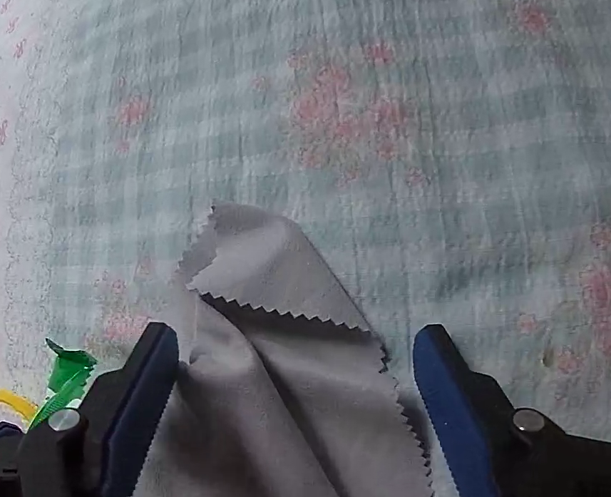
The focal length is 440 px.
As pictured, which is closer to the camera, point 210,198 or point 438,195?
point 438,195

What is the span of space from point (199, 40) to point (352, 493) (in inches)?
6.97

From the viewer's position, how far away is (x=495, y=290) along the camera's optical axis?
117 millimetres

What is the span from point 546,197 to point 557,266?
2.0 centimetres

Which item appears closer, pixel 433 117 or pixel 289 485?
pixel 289 485

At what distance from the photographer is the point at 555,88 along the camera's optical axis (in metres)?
0.12

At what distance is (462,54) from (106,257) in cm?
15.4

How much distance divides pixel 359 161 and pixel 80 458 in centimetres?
11.2

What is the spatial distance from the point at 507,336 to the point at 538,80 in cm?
8.1

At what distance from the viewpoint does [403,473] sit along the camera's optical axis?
0.363 feet

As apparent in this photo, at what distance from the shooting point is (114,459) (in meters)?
0.07

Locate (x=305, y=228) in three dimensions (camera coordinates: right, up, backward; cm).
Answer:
(0.0, 0.6, -13.9)

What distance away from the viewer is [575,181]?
11.2 centimetres

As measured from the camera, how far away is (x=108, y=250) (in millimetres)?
165

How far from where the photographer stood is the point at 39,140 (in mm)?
191

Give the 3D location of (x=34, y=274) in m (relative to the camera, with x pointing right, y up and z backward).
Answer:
(-0.128, -0.014, -0.179)

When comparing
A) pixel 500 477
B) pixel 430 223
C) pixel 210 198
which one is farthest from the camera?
pixel 210 198

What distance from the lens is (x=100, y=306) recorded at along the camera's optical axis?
6.38 inches

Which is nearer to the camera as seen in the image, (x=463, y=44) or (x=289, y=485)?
(x=289, y=485)

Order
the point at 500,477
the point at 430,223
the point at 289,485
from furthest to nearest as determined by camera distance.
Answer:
the point at 430,223 > the point at 289,485 > the point at 500,477

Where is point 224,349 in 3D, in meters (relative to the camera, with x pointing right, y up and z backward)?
(-0.021, -0.027, -0.113)

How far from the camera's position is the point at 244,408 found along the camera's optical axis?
0.350 feet

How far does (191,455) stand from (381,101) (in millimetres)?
121
